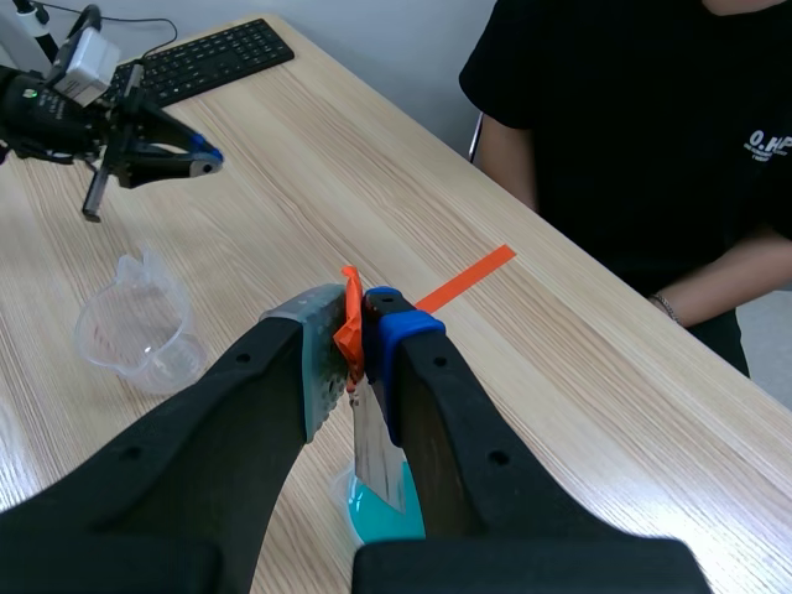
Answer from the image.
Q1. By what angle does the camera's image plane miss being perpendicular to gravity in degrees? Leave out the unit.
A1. 33

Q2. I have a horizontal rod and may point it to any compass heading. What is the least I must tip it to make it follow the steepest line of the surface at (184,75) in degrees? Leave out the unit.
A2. 3

